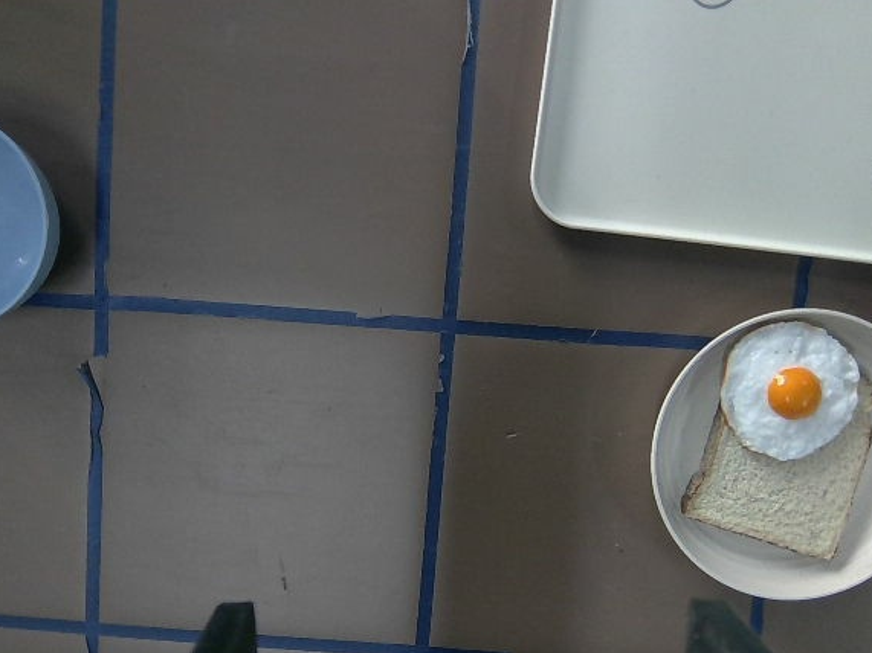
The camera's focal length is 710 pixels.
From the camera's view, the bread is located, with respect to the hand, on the right.
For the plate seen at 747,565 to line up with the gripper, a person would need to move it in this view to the left.
